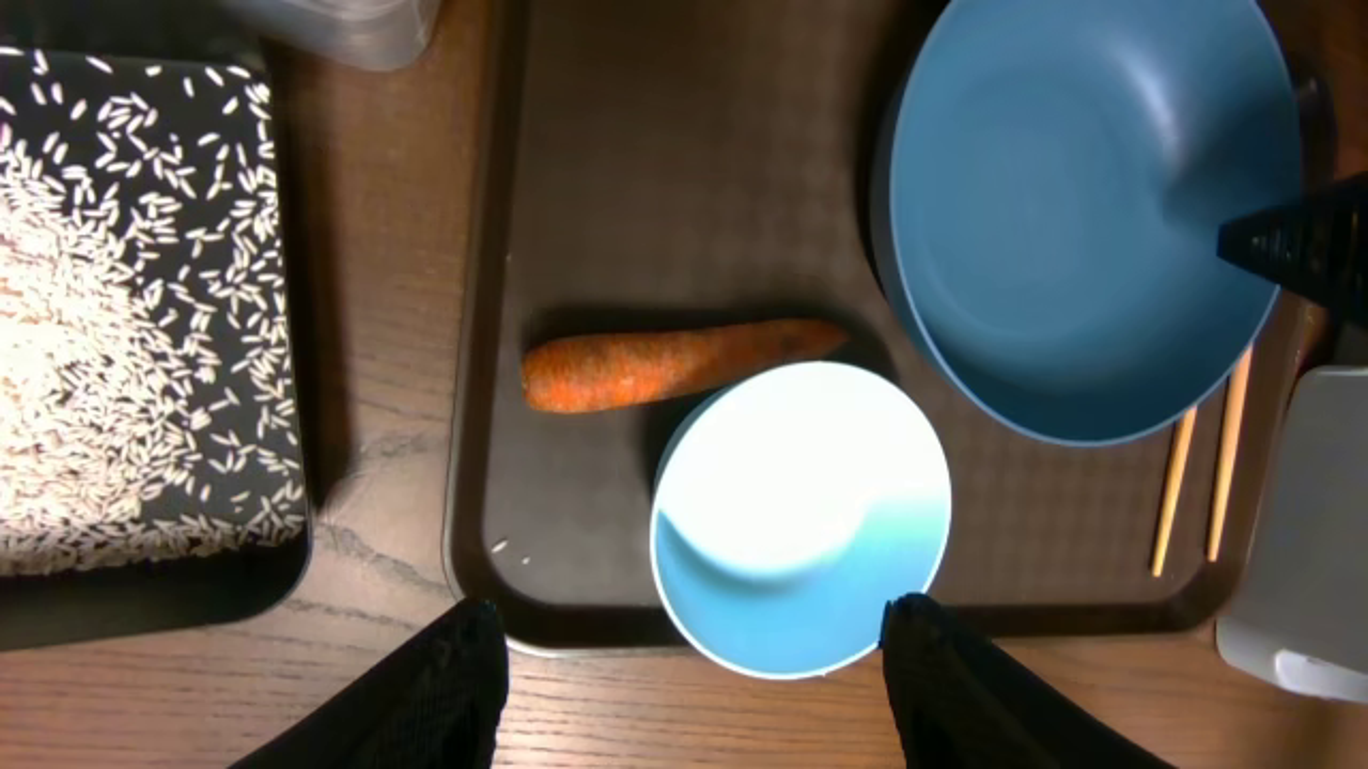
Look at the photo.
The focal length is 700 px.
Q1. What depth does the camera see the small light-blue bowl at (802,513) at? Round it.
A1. 31 cm

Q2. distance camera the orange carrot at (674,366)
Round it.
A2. 26 cm

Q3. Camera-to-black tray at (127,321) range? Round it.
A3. 23 cm

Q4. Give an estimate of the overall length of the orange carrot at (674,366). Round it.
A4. 13 cm

